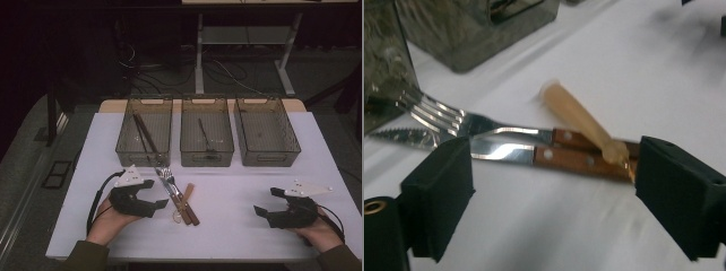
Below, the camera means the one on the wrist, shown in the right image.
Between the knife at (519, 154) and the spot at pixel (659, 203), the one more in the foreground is the spot at pixel (659, 203).
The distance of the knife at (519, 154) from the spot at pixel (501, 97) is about 2in.
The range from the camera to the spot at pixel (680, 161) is 3in.
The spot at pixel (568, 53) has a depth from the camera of 10in.
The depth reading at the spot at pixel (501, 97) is 8in.
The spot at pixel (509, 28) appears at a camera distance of 9in.
